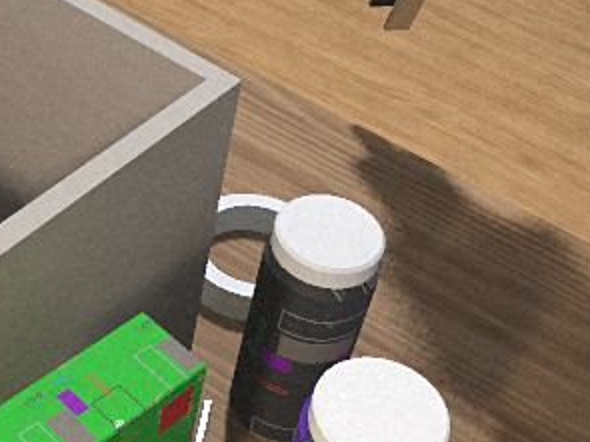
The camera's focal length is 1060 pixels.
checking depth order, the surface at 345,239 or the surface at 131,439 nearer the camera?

The surface at 131,439

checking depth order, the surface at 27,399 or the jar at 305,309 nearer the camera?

The surface at 27,399

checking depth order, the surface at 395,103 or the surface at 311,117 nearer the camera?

The surface at 311,117

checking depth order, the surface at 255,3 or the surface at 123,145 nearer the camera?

The surface at 123,145

